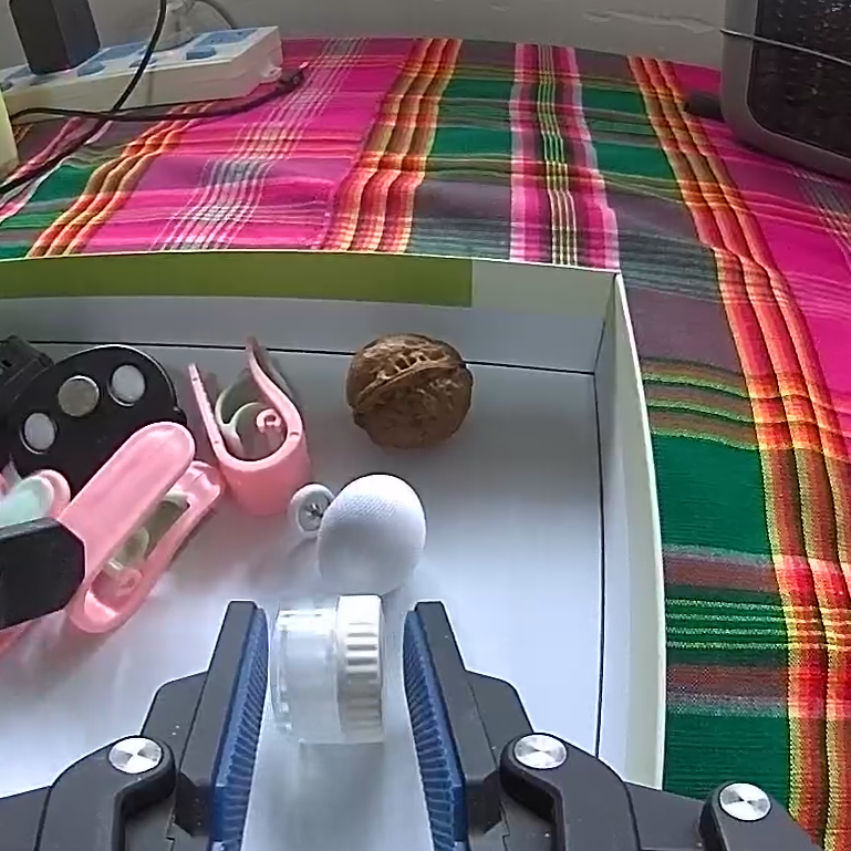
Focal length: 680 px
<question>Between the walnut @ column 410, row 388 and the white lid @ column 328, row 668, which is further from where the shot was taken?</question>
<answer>The walnut</answer>
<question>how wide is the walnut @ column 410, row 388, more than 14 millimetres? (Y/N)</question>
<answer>Y</answer>
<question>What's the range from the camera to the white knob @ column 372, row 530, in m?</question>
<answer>Roughly 0.130 metres</answer>
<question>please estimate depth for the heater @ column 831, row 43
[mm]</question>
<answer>Roughly 205 millimetres</answer>
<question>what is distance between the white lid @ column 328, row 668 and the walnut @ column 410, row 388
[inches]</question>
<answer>Roughly 2.8 inches</answer>
